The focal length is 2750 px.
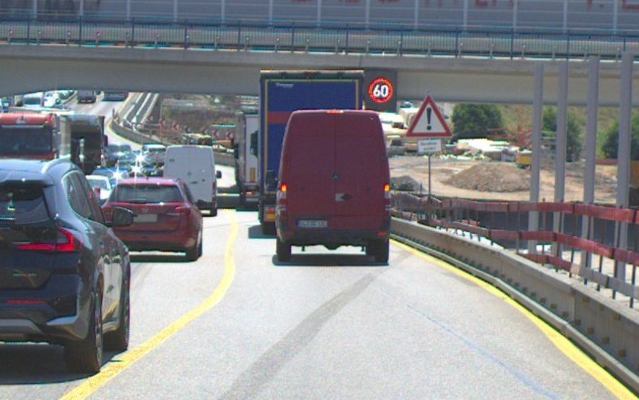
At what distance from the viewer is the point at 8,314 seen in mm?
19268

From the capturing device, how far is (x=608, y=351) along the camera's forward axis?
2359 centimetres

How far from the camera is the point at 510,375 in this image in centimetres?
2085

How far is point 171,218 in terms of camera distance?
46.9m

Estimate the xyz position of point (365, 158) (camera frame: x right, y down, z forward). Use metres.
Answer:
(0.78, -0.69, 46.67)

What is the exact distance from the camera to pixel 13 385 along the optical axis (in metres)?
19.0

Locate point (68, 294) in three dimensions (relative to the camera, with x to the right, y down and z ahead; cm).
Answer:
(-178, 67, 1951)

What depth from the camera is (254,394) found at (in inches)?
737

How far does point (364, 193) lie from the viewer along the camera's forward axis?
153ft

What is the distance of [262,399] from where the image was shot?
60.3 ft

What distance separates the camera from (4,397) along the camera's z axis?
18359 mm

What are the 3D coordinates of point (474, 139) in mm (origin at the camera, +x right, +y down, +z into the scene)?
(3690, -1434, 65792)
